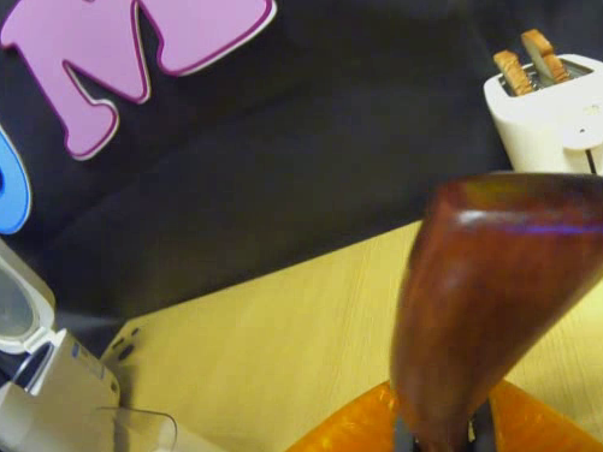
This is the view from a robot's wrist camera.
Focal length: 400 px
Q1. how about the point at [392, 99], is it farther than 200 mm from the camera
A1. yes

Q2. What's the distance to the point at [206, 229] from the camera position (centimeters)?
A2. 58.4 cm

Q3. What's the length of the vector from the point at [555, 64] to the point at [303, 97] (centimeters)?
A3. 27.7 cm

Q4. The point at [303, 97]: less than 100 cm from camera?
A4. yes

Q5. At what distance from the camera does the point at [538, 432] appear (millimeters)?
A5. 77 mm

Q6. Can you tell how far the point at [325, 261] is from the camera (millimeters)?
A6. 574 mm

